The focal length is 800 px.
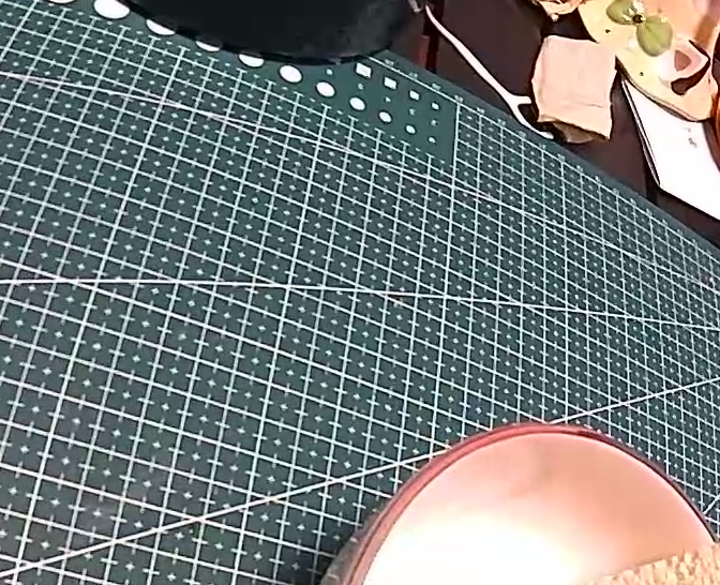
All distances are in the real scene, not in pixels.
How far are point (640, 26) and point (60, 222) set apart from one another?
31.2 cm

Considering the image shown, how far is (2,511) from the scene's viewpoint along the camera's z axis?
15.8 centimetres

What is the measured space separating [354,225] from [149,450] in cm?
9.8

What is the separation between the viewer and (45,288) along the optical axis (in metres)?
0.187

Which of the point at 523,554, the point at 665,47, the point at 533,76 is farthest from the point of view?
the point at 665,47

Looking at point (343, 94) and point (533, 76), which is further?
point (533, 76)

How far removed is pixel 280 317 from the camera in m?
0.216

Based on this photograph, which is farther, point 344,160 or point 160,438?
point 344,160

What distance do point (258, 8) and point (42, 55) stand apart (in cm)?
6.8

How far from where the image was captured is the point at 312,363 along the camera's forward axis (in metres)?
0.214

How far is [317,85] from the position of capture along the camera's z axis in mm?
267

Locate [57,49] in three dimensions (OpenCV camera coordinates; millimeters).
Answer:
(-88, -79, 223)

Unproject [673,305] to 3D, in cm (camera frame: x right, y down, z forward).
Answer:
(12.9, 0.0, 31.4)

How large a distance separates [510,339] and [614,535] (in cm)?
9.4

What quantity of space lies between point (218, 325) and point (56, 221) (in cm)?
5.1

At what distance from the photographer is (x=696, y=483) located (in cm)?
27.3

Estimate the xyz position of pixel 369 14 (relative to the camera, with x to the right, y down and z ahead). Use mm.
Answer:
(4, -97, 263)

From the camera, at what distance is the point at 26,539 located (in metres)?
0.157

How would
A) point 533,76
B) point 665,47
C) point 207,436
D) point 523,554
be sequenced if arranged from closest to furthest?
point 523,554 < point 207,436 < point 533,76 < point 665,47

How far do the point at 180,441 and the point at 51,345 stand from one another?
0.039 meters

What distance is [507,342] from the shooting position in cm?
25.4

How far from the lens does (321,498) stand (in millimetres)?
197

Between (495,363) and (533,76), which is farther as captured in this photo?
(533,76)
